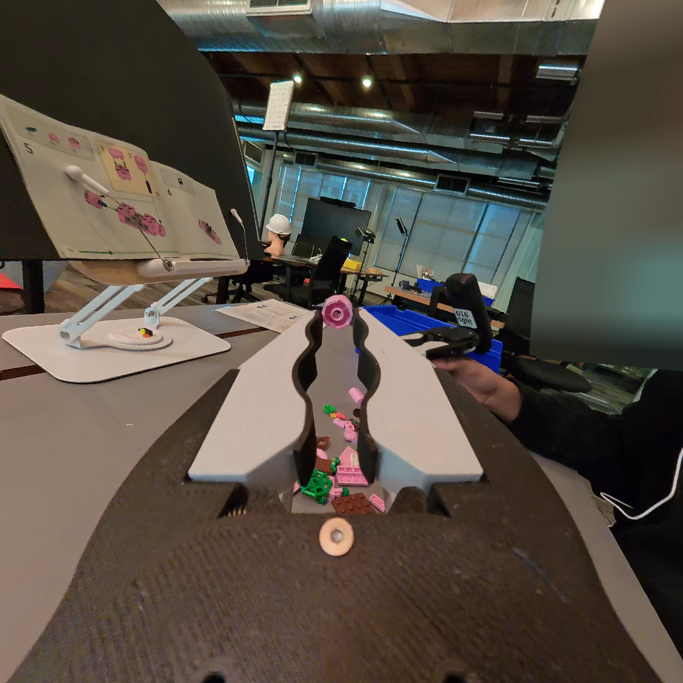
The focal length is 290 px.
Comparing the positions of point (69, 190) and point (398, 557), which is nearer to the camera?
point (398, 557)

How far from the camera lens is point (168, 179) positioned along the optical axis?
321mm

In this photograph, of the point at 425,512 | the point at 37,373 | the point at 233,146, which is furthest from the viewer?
the point at 233,146

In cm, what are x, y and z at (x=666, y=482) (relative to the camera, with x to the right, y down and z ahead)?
(34.4, 14.9, 30.3)

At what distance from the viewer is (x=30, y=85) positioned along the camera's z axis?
19.8cm

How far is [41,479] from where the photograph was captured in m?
0.197

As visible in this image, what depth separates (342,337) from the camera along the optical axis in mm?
725

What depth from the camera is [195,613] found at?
0.137ft

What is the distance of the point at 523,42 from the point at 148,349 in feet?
10.243

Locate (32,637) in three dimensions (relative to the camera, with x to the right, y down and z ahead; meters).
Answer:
(-0.141, 0.135, 0.131)

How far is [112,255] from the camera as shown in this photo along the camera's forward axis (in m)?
0.242

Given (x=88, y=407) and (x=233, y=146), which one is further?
(x=233, y=146)

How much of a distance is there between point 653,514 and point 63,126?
637mm

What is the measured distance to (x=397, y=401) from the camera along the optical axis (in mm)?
83

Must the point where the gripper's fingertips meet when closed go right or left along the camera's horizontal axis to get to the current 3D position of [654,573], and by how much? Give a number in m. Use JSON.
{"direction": "right", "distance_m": 0.280}

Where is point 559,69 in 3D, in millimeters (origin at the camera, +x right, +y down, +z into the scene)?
(1660, -2076, 2187)

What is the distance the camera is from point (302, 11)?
90.11 inches

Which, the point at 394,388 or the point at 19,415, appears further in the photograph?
the point at 19,415

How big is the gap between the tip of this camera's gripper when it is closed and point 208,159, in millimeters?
410

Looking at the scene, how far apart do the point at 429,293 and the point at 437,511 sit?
2.578 metres

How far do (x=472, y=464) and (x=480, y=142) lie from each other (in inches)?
208.54

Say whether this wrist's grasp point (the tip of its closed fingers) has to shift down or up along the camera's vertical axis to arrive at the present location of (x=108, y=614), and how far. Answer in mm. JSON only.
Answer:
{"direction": "down", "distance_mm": 54}

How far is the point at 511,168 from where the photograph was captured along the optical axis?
452.6 cm

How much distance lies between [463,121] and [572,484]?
16.906 ft

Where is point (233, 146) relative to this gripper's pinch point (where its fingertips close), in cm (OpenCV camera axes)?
(-19.0, -32.8, 34.9)

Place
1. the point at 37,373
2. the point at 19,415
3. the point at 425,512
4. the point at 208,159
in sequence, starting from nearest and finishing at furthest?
the point at 425,512 < the point at 19,415 < the point at 37,373 < the point at 208,159

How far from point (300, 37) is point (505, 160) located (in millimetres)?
3529
